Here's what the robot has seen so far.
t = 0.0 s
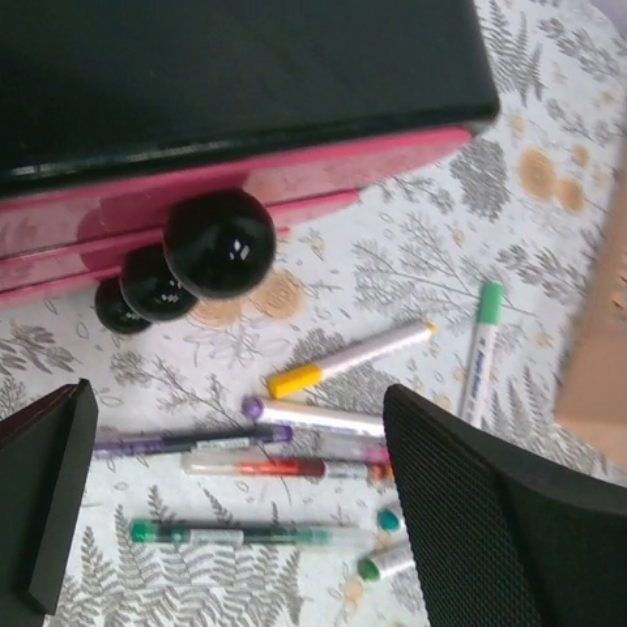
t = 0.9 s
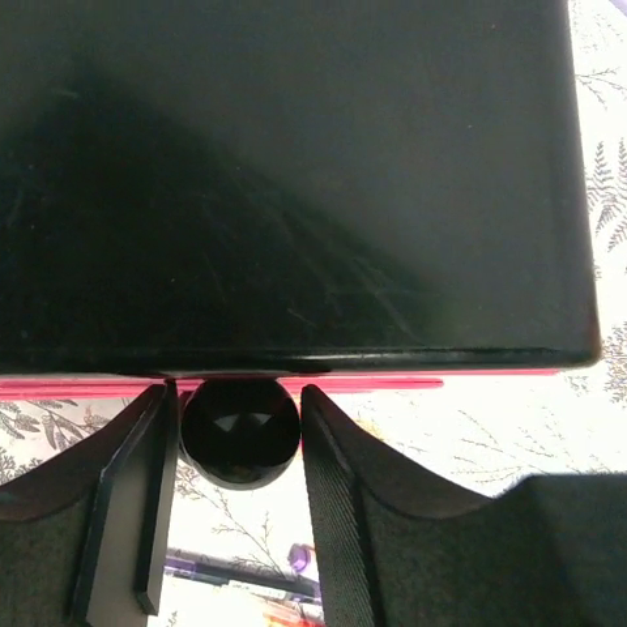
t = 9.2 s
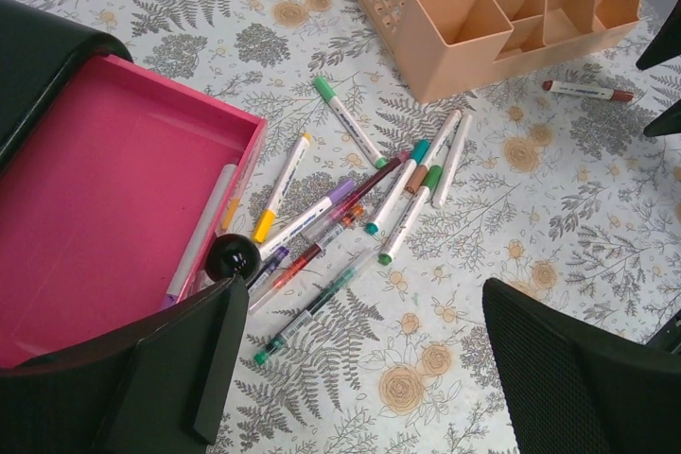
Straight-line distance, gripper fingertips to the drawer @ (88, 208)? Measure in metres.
0.178 m
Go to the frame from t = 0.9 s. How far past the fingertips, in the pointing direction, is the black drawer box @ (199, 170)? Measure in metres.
0.019 m
